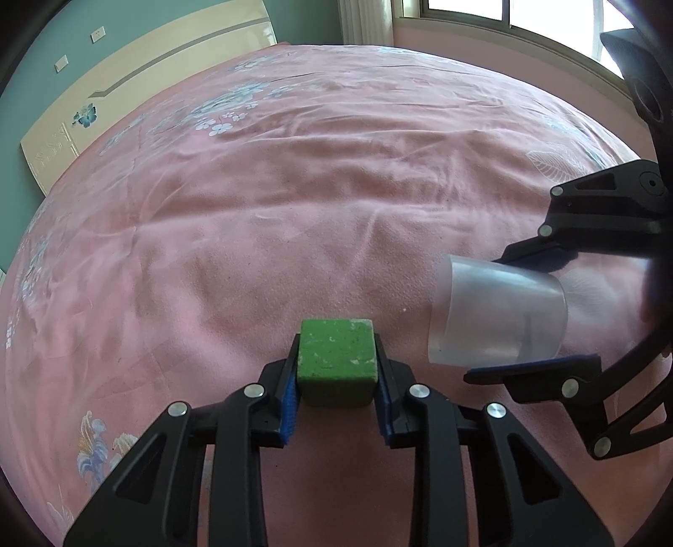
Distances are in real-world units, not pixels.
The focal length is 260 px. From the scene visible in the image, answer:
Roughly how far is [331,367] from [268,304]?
0.058m

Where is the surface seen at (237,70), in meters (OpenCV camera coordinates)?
(-0.407, -0.837, 0.716)

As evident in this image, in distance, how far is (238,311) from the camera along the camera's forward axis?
5.16 inches

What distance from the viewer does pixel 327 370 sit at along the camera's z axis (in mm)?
88

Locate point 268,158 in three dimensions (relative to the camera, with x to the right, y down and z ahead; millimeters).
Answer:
(-66, -113, 216)

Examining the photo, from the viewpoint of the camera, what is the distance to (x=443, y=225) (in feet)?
0.486

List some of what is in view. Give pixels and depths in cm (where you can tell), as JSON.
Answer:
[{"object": "cream headboard", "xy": [139, 84]}, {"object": "window", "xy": [504, 17]}, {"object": "cup", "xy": [496, 316], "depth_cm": 8.2}, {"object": "green cube", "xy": [336, 357], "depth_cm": 9.2}, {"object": "bed", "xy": [295, 202], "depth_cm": 18.1}]

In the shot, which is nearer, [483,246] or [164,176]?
[483,246]

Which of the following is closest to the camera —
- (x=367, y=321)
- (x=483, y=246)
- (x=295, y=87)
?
(x=367, y=321)

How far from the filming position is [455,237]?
0.468 feet

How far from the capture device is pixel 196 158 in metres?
0.248

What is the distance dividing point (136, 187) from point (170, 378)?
284mm

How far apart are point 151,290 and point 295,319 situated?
4.42 inches

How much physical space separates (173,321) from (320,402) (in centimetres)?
10.0

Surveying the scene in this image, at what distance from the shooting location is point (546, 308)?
8.2 centimetres

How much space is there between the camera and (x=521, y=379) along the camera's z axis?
3.02 inches

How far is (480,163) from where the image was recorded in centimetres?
17.9
